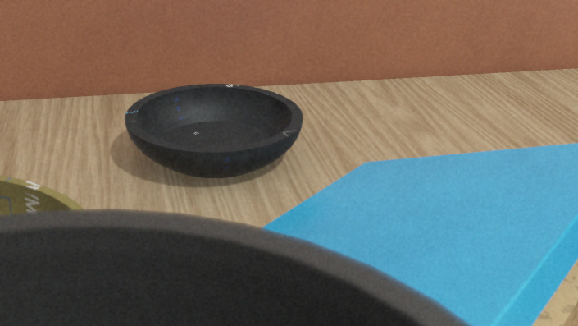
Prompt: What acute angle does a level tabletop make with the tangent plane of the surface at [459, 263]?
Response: 23°

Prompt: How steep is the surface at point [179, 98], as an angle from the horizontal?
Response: 77°

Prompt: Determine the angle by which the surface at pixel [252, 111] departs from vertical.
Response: 34°

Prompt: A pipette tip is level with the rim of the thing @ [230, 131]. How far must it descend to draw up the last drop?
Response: 0.5 inches

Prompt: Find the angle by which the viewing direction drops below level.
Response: 27°

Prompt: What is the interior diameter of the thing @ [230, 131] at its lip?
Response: 2.5 inches

